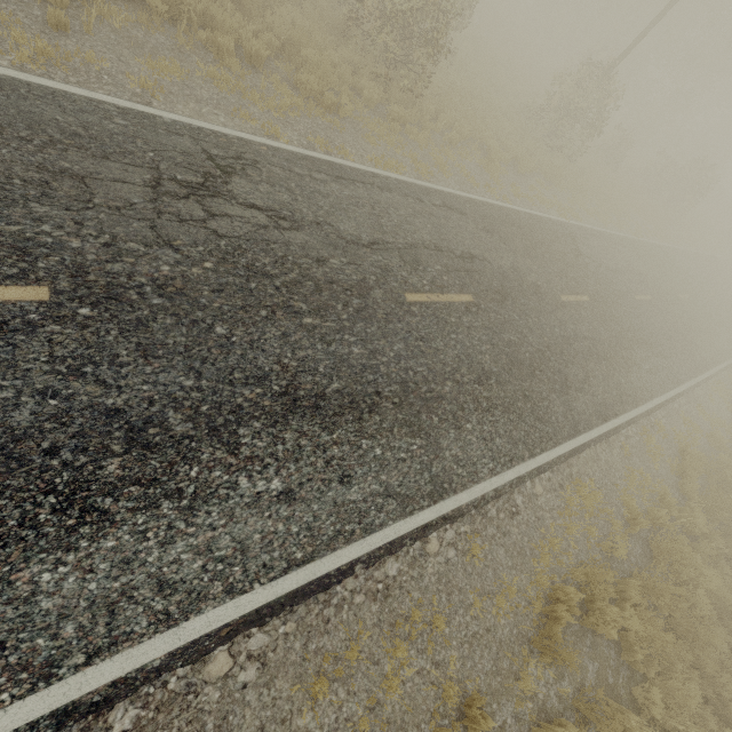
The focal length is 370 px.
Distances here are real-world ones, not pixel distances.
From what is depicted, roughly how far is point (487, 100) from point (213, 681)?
19.6 metres

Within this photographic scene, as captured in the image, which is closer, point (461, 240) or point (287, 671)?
point (287, 671)

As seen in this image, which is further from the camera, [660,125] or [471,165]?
[660,125]

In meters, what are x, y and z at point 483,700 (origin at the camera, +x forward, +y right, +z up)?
(4.42, 1.42, -4.04)

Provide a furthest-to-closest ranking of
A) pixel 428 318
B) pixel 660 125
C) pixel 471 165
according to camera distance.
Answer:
pixel 660 125
pixel 471 165
pixel 428 318

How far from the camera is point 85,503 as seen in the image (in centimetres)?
337

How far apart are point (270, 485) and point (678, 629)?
8702 millimetres

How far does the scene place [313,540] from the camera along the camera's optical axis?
14.1ft

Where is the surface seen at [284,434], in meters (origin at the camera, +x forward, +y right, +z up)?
(4.61, -1.03, -0.86)

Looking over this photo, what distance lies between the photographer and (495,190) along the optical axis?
12.3m

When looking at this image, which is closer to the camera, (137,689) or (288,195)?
(137,689)

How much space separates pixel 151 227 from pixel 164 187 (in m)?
0.84

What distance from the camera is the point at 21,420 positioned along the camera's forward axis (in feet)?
11.0

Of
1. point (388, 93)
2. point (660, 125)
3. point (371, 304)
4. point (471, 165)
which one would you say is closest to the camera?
point (371, 304)

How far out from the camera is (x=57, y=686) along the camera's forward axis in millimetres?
2871

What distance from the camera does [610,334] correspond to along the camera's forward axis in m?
11.2

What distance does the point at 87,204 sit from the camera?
15.0 feet

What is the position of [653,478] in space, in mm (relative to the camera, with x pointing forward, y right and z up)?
(9336, 7337, -2874)

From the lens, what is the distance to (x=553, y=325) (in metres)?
9.55

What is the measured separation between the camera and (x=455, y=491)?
571cm

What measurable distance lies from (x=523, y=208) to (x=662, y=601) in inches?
442

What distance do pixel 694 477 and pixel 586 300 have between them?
18.5 ft

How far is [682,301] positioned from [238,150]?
2039 cm
